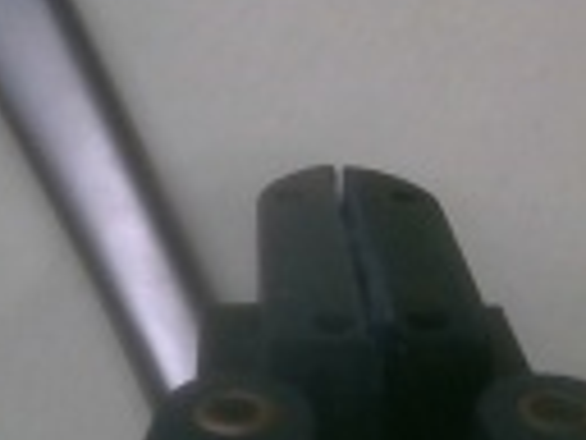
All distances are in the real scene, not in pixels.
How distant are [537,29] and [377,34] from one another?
21 millimetres

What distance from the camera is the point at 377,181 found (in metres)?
0.098

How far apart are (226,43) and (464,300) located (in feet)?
0.180

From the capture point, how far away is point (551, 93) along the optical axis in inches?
4.93

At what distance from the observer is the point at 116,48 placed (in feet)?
0.401

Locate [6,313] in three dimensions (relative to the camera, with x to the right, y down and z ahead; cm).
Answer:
(-3.3, 1.1, 11.3)

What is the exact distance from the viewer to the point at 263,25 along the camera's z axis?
125mm

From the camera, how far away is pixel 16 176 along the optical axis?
11.7cm

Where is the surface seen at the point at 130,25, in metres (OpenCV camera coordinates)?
(-0.021, -0.024, 0.123)

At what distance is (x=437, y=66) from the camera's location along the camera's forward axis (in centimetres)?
12.5

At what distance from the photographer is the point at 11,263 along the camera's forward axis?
0.115 m

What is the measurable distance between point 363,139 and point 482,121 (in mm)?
15

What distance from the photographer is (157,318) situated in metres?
0.105

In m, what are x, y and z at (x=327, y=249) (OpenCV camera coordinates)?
(0.003, 0.003, 0.088)

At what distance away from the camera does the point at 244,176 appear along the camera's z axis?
12.0 centimetres

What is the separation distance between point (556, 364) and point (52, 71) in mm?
68
